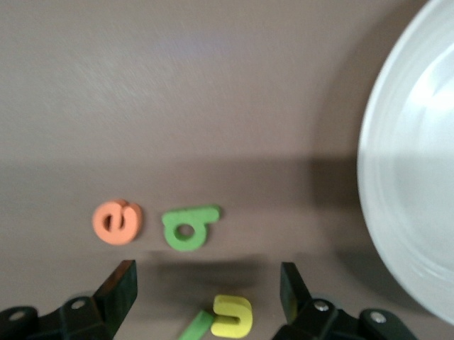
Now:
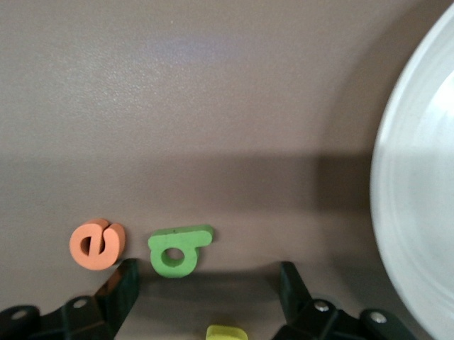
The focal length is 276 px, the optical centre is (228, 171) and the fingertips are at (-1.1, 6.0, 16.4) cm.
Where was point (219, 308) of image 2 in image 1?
[225, 280]
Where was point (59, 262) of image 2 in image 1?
[83, 239]
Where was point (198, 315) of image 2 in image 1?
[206, 287]
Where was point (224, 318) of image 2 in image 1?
[230, 288]
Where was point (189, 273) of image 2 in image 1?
[200, 247]
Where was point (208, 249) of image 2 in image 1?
[215, 226]
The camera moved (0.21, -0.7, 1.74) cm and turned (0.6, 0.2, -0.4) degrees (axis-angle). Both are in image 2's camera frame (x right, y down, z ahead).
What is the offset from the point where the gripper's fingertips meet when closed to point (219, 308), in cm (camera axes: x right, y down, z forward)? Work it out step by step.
Same point in image 1: (225, 280)
Lens distortion: small
Without the rotation = (225, 280) rotated by (-0.6, -0.2, 0.4) degrees = (223, 283)
Parallax in y = 283 - 308 = -25 px
Pixels from centre = 283 - 171 = 112 px
Depth = (focal length * move down - pixels from centre * move ahead) / parallax = (276 * (-0.7) - 112 * 1.74) / (-25) = (-193.2 - 194.88) / (-25) = -388.08 / (-25) = 15.5 cm
Right of the camera = (x - centre x) * depth / focal length = (219 - 228) * 15.5 / 276 = -0.5 cm
Down from the camera = (y - centre y) * depth / focal length = (308 - 171) * 15.5 / 276 = 7.7 cm
Offset = (right, down, depth) - fingertips = (-0.5, 7.7, 15.5) - (-1.1, 6.0, 16.4) = (0.6, 1.7, -0.9) cm
If I closed now, would that point be between the fingertips? maybe
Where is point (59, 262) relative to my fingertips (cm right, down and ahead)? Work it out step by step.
Same point in image 1: (83, 239)
Lens distortion: small
Without the rotation = (83, 239) rotated by (-0.6, -0.2, 0.4) degrees = (81, 241)
Parallax in x = 81 - 59 = 22 px
Pixels from centre = 81 - 228 = -147 px
Depth = (focal length * move right - pixels from centre * move ahead) / parallax = (276 * 0.21 - (-147) * 1.74) / 22 = (57.96 - (-255.78)) / 22 = 313.74 / 22 = 14.3 cm
Right of the camera ≈ -8.9 cm
Down from the camera ≈ 4.8 cm
Offset = (right, down, depth) - fingertips = (-8.9, 4.8, 14.3) - (-1.1, 6.0, 16.4) = (-7.8, -1.2, -2.1) cm
If I closed now, would that point be between the fingertips? no
